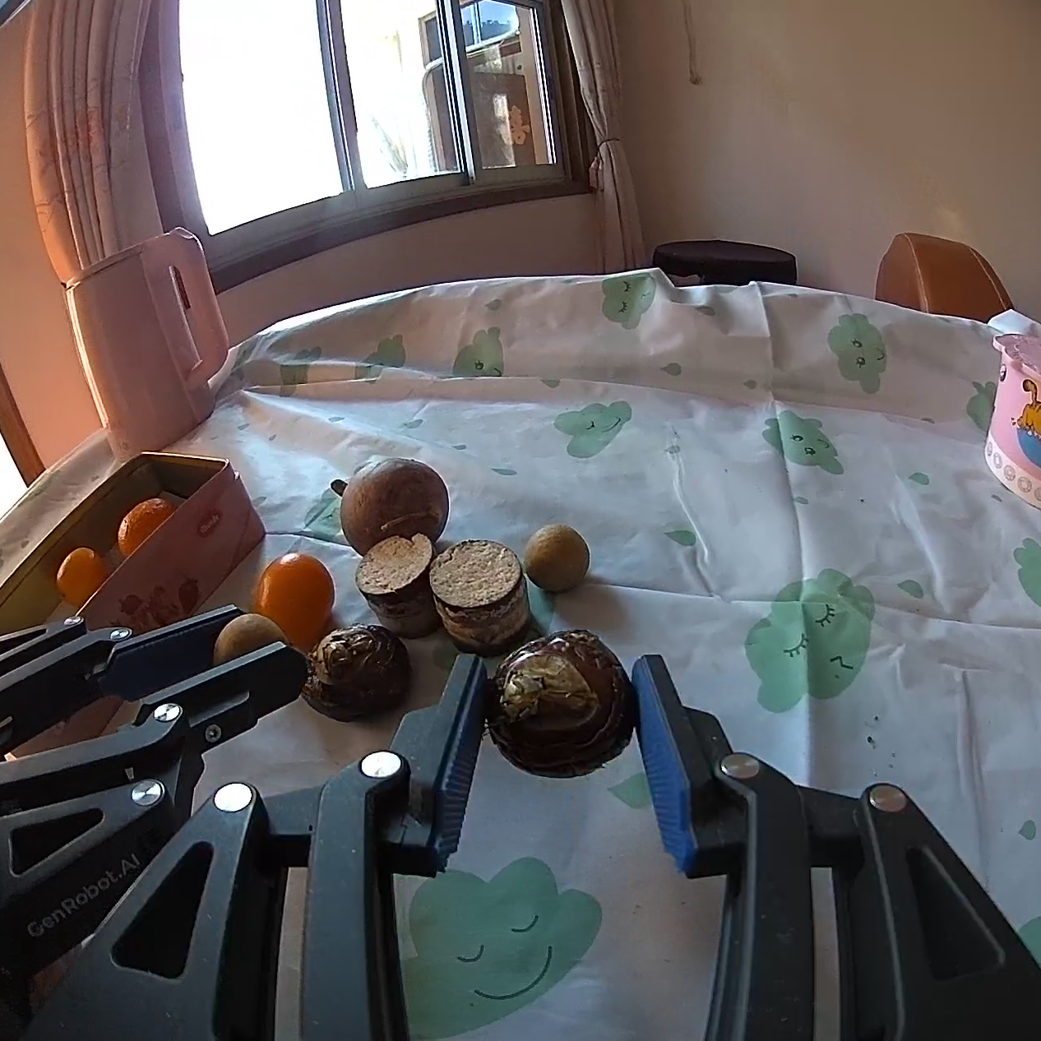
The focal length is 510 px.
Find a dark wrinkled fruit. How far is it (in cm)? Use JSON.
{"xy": [560, 700], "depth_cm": 10.7}
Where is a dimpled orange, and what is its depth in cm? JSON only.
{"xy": [295, 589], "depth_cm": 17.9}
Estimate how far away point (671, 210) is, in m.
2.013
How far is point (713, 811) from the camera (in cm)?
7.1
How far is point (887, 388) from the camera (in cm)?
28.2
